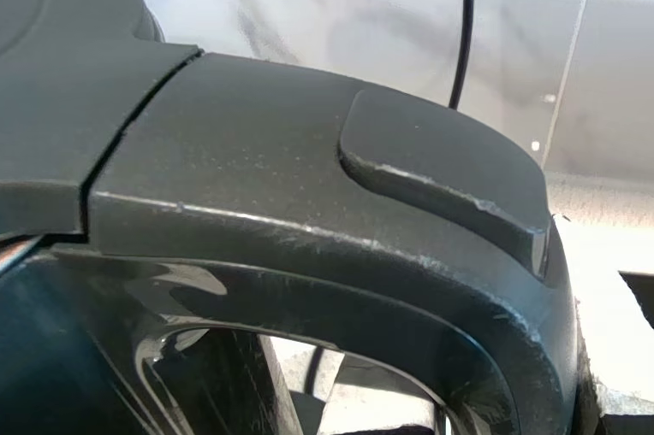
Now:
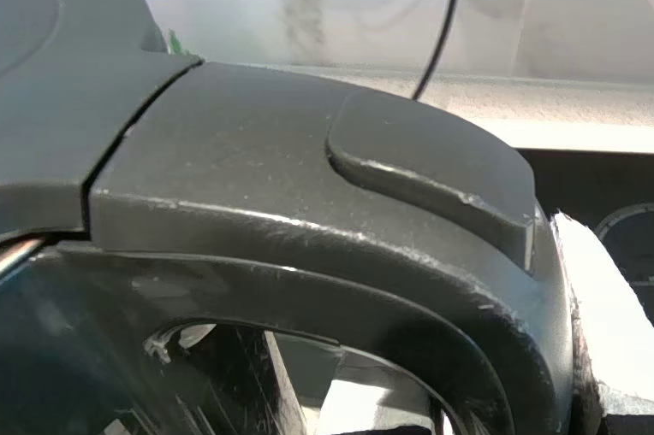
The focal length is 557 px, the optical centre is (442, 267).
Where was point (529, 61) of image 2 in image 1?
[565, 155]
